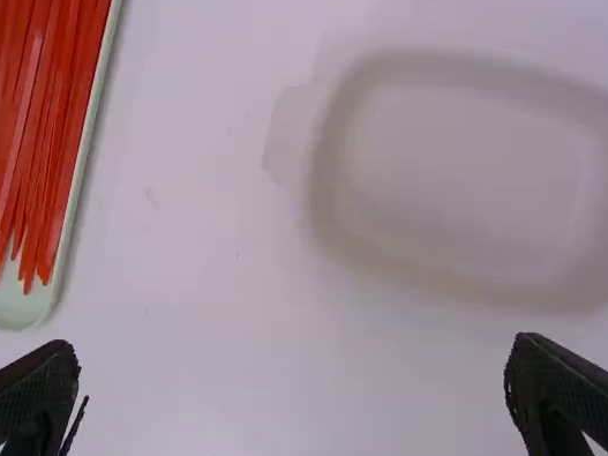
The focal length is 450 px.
Measured along the approach axis, the fingertips are short of the container located at (474, 174) by one hundred eighty-nine millimetres.
The lateral offset of the container located at (474, 174) from the gripper fingertips is one hundred thirteen millimetres to the right.
